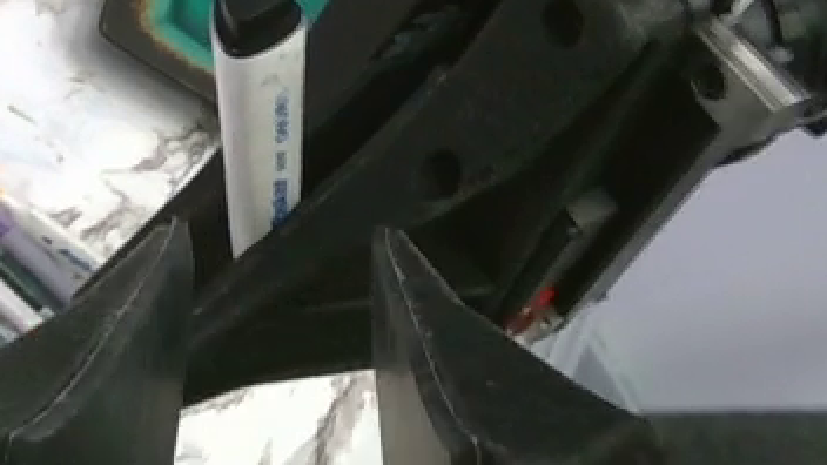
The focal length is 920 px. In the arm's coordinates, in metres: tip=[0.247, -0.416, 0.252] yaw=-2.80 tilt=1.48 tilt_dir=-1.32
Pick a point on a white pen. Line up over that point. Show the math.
White pen: at (254, 19)
Spot straight below the gripper: (203, 289)
Offset right in the image ≈ -0.031 m (measured parallel to the ground, though from here the point appears right of the landing spot)
Offset up in the image ≈ 0.014 m
Image right, in the arm's axes = (cos(yaw), sin(yaw)) = (cos(-2.80), sin(-2.80)) = (-0.942, -0.335)
Image up, in the arm's axes = (-sin(yaw), cos(yaw)) = (0.335, -0.942)
Move = offset right × image right + offset up × image up = -0.031 × (-0.942, -0.335) + 0.014 × (0.335, -0.942) = (0.034, -0.003) m
New position = tip + move = (0.247, -0.416) + (0.034, -0.003) = (0.281, -0.419) m
Distance to move = √(0.034² + (-0.003)²) = 0.034 m
Already lined up (within 0.02 m)? 0.034 ≥ 0.02, so no
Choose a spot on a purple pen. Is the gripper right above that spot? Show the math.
Purple pen: at (19, 243)
Spot straight below the gripper: (203, 289)
Offset right in the image ≈ 0.057 m (measured parallel to the ground, though from here the point appears left of the landing spot)
Offset up in the image ≈ 0.097 m
Image right, in the arm's axes = (cos(yaw), sin(yaw)) = (cos(-2.80), sin(-2.80)) = (-0.942, -0.335)
Image up, in the arm's axes = (-sin(yaw), cos(yaw)) = (0.335, -0.942)
Move = offset right × image right + offset up × image up = 0.057 × (-0.942, -0.335) + 0.097 × (0.335, -0.942) = (-0.021, -0.110) m
New position = tip + move = (0.247, -0.416) + (-0.021, -0.110) = (0.226, -0.526) m
Distance to move = √((-0.021)² + (-0.110)²) = 0.112 m
Lined up (within 0.02 m)? 0.112 ≥ 0.02, so no
